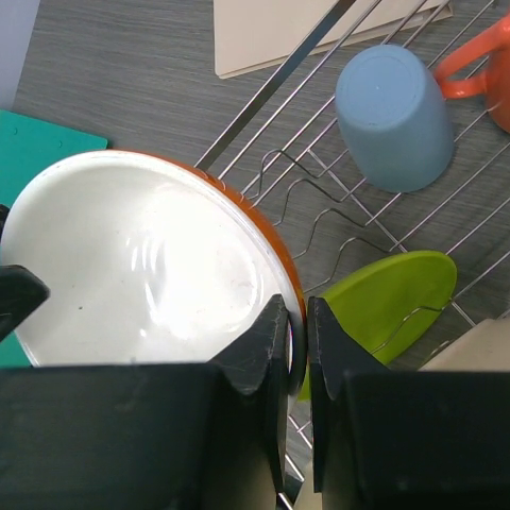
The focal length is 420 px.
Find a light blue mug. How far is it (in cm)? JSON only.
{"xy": [392, 111], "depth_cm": 23.0}
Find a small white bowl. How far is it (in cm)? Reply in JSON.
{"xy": [160, 265], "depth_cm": 16.5}
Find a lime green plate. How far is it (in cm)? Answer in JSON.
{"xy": [373, 300], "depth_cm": 24.9}
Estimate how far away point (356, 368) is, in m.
0.081
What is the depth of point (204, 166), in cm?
30.7
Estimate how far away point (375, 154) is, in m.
0.257
